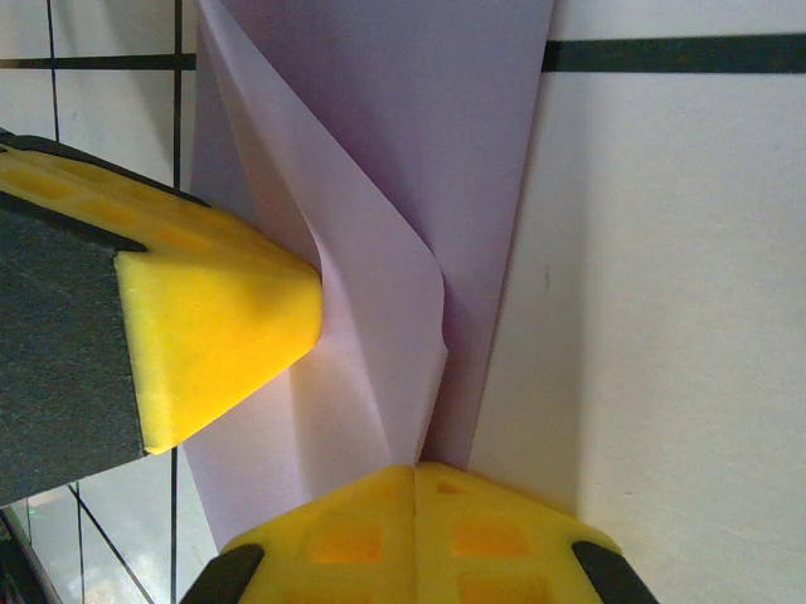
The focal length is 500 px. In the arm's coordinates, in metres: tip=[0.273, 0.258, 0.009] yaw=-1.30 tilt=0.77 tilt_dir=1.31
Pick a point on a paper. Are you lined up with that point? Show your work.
Paper: at (345, 414)
Where the gripper would land if lowered vertically: (421, 486)
Error right in the image: about -0.020 m
Error up in the image: about 0.011 m
Image right, in the arm's axes = (cos(yaw), sin(yaw)) = (cos(-1.30), sin(-1.30)) = (0.267, -0.964)
Image up, in the arm's axes = (-sin(yaw), cos(yaw)) = (0.964, 0.267)
Move = error right * image right + error up * image up = -0.020 * (0.267, -0.964) + 0.011 * (0.964, 0.267) = (0.005, 0.022) m
Target = tip + move = (0.273, 0.258) + (0.005, 0.022) = (0.278, 0.280) m
Distance to move = sqrt(0.005^2 + 0.022^2) = 0.023 m
Lined up (within 0.02 m)? 0.023 >= 0.02, so no
